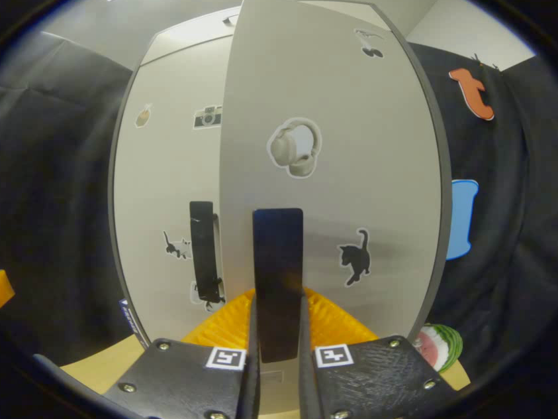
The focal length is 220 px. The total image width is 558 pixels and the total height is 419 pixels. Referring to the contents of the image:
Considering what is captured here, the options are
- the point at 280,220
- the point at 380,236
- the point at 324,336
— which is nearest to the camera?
the point at 324,336

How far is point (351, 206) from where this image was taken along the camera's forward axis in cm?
15.8

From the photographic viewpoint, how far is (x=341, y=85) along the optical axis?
15.0 cm

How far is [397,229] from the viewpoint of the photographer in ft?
0.539

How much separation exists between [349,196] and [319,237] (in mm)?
43

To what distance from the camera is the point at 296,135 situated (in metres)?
0.149

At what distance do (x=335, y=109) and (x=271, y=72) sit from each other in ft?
0.211

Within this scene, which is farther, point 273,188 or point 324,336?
point 273,188

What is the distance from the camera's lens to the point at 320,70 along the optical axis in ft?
0.478

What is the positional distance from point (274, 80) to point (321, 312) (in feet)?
0.626

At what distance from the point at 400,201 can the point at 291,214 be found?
4.16 inches

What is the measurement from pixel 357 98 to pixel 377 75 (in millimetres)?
47

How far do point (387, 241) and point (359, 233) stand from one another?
3.1 centimetres

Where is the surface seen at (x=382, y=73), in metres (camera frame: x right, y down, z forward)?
(0.104, -0.153, 0.152)

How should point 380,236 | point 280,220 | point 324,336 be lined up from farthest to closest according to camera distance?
1. point 380,236
2. point 280,220
3. point 324,336

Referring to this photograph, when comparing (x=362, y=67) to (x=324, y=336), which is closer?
(x=324, y=336)

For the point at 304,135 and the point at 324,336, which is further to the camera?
the point at 304,135

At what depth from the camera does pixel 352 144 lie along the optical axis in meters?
0.155

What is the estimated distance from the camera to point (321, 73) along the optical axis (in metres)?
0.146

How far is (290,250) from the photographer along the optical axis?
12.6 centimetres

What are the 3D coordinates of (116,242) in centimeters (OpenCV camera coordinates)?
(-27.6, 6.6, 27.8)

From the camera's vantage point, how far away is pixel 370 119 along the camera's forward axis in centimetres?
15.5

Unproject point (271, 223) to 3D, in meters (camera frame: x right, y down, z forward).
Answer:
(-0.005, 0.010, 0.126)
